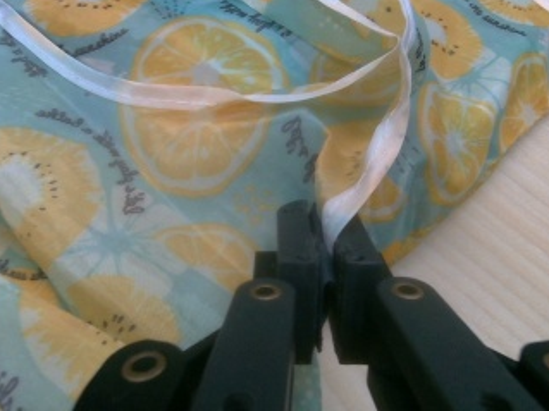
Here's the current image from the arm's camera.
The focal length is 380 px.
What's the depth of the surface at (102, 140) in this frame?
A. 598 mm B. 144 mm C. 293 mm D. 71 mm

B

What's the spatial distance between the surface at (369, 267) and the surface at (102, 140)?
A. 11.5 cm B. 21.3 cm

A

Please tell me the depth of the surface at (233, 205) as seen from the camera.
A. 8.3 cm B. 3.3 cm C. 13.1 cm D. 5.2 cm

C

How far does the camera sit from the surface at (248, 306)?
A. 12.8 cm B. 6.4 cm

B

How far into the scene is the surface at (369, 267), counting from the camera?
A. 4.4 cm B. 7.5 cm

B

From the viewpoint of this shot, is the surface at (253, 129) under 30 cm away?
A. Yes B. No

A

